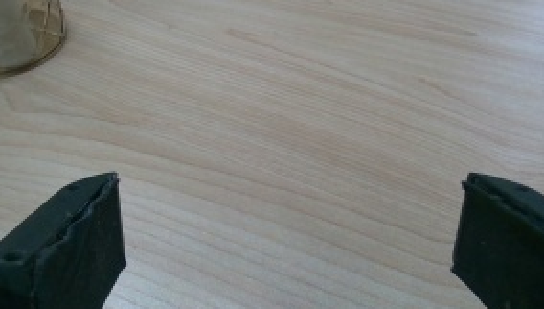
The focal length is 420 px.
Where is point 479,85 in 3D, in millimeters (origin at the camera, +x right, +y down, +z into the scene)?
(113, -37, 232)

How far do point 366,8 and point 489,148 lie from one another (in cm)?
12.6

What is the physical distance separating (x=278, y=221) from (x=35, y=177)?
0.11 m

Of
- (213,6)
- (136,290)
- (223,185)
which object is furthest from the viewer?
(213,6)

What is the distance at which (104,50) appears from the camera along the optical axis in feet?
0.79

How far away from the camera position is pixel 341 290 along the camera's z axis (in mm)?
155

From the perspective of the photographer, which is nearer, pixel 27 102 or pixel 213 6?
pixel 27 102

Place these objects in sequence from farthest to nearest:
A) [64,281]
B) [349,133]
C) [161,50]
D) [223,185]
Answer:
[161,50]
[349,133]
[223,185]
[64,281]

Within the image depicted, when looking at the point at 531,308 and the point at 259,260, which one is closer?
the point at 531,308

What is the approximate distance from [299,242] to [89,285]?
0.10 metres

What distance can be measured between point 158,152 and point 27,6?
4.23 inches

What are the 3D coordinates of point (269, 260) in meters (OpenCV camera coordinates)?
(-0.001, 0.041, 0.162)

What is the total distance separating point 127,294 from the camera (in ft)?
0.49

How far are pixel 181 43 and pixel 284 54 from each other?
6.2 cm

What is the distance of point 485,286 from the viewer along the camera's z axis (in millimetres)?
90

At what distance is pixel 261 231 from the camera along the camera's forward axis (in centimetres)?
17.0

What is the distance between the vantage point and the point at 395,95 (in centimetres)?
22.6

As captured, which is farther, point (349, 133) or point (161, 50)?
point (161, 50)

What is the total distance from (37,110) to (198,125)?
0.09m

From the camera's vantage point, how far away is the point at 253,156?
0.19 meters

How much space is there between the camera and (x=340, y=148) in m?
0.20

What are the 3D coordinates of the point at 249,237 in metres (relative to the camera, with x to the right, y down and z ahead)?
(-0.009, 0.033, 0.168)

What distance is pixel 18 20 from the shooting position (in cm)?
21.0
